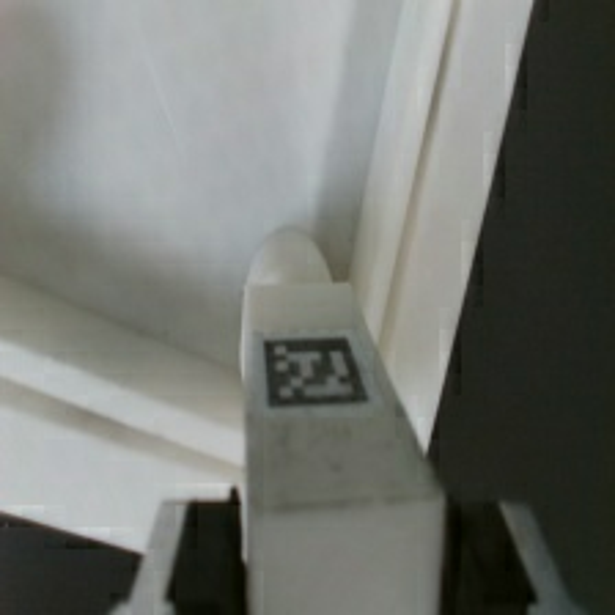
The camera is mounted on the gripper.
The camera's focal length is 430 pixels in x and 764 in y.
Operator: Where along the depth axis is the spot at (135, 237), counting from the camera? Tell me briefly.
Robot: Depth: 14.8 centimetres.
Operator: Estimate the depth separation of the spot at (539, 487) relative to the spot at (388, 251). Answer in a sentence.
Robot: Depth difference is 6.3 centimetres.
Operator: distance from the spot at (476, 168) to the spot at (135, 237)? Tell me briefly.
Robot: Close to 11.2 centimetres.
Operator: Checking: how far is the spot at (366, 553) from my camera right now? Tell me briefly.
Robot: Depth: 6.3 centimetres.
Operator: Which is closer: the spot at (300, 476), the spot at (476, 168)? Answer in a sentence.
Robot: It's the spot at (300, 476).
